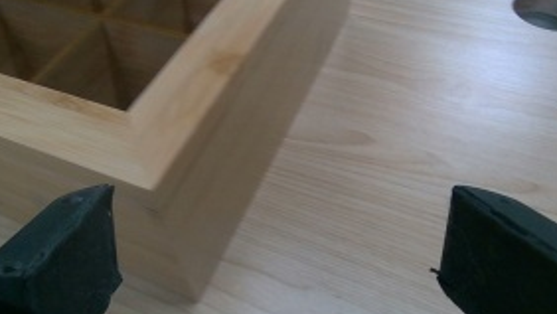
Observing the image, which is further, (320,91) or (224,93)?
(320,91)

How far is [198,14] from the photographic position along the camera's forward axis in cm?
25.4

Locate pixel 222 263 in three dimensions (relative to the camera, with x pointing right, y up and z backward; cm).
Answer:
(-2.6, -5.0, -19.6)

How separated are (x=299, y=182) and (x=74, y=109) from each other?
0.120m

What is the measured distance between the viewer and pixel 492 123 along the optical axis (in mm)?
249

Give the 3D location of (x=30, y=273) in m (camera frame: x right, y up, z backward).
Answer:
(-0.036, -0.017, -0.059)

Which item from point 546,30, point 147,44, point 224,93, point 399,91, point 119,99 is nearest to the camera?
point 224,93

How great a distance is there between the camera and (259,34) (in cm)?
16.6

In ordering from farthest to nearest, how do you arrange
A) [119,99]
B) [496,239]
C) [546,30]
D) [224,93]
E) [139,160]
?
[546,30] > [119,99] > [224,93] > [139,160] > [496,239]

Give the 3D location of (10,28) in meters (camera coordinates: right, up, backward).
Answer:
(-0.138, 0.066, -0.214)

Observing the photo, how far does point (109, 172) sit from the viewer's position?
0.124 m

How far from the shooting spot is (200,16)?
0.255m

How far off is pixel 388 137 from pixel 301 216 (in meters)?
0.071

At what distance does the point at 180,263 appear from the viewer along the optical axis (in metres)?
0.155

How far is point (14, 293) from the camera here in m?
0.058

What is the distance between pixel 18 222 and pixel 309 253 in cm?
14.7

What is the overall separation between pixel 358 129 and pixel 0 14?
0.198 m

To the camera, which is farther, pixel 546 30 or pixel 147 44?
pixel 546 30

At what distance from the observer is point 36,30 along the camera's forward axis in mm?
209

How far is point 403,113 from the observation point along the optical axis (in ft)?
0.835

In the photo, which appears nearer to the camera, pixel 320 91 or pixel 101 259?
pixel 101 259

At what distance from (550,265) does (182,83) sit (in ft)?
0.382

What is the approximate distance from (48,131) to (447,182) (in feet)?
0.605
